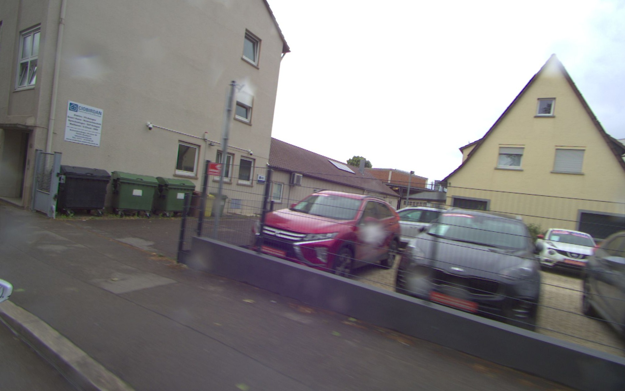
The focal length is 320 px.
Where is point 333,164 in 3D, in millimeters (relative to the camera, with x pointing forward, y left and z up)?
(35488, -2142, 4199)

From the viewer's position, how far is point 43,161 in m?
9.56

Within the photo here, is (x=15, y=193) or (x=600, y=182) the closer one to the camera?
(x=15, y=193)

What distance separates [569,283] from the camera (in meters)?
9.40

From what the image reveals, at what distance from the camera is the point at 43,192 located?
9.09 m

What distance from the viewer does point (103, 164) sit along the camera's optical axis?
1105 centimetres

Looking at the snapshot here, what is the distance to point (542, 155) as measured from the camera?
17.1 m

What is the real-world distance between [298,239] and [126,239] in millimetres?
4784

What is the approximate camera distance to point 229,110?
607cm

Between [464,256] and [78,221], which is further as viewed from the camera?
[78,221]

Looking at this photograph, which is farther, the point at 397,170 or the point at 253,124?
the point at 397,170

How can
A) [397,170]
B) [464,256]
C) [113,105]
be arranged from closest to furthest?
[464,256], [113,105], [397,170]

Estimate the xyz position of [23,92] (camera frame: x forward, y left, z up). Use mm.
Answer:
(10112, 9138, 3392)

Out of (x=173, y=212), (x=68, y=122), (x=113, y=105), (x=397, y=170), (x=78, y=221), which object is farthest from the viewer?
(x=397, y=170)

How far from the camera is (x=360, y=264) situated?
6.34m

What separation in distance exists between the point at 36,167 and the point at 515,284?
1188cm

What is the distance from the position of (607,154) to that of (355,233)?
55.9 ft

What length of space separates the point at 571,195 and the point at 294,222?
1742 cm

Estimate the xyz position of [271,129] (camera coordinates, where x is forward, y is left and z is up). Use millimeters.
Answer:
(18067, 2395, 4054)

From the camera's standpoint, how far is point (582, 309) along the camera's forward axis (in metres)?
6.22

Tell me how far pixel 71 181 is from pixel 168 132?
4.29m

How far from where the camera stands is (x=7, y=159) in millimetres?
10871

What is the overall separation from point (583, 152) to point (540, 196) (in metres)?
2.80
